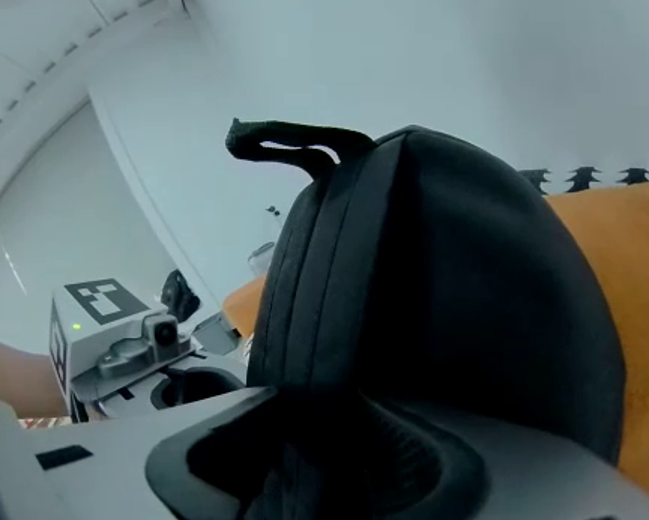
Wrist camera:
Is the spot at pixel [126, 197] nearer to the camera than the spot at pixel [224, 383], or the other way round?
Answer:
the spot at pixel [224, 383]
what is distance of the spot at pixel [137, 194] to the camera
Use metres.
Answer:
1.53 metres
Distance of the spot at pixel [209, 75] from the lens (metres)?
Answer:
1.50 metres
The spot at pixel [394, 95] — depth (metres)?
Answer:
0.90 metres
